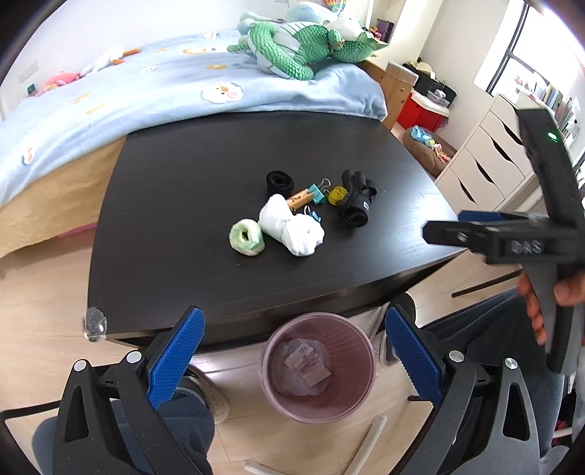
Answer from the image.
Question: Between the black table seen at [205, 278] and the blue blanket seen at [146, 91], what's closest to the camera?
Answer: the black table

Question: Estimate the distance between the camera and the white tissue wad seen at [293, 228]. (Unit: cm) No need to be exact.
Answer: 22 cm

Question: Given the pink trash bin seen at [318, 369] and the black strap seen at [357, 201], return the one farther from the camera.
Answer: the pink trash bin

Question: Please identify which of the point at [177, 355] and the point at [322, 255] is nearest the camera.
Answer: the point at [177, 355]

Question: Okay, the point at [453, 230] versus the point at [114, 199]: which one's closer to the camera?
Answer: the point at [453, 230]

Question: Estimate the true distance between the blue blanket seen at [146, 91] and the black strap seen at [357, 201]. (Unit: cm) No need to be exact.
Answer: 53 cm

